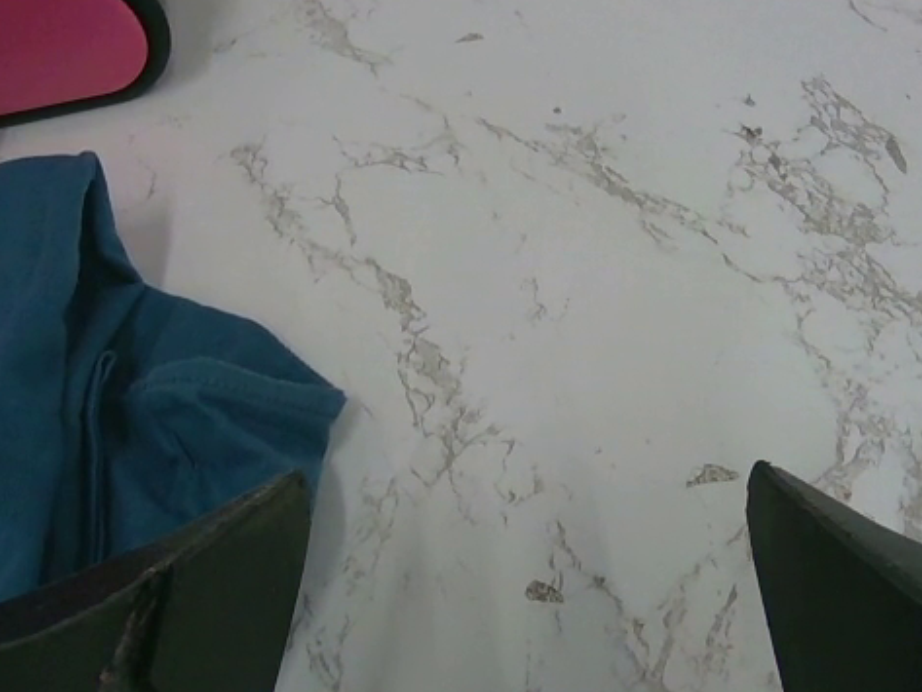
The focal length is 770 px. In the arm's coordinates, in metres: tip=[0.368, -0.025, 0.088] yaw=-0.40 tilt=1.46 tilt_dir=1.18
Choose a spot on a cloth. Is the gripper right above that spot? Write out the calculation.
Cloth: pixel (88, 410)
Where the gripper would land: (539, 609)
Error right in the picture ~ -0.128 m
Error up in the picture ~ 0.049 m
Picture right, in the arm's axes = (cos(yaw), sin(yaw)) = (cos(-0.40), sin(-0.40)) = (0.921, -0.389)
Picture up, in the arm's axes = (-sin(yaw), cos(yaw)) = (0.389, 0.921)
Move = error right * picture right + error up * picture up = -0.128 * (0.921, -0.389) + 0.049 * (0.389, 0.921) = (-0.099, 0.095) m
New position = tip + move = (0.368, -0.025) + (-0.099, 0.095) = (0.269, 0.070) m
Distance to move = sqrt((-0.099)**2 + 0.095**2) = 0.137 m
Lined up (within 0.02 m)? 0.137 >= 0.02, so no
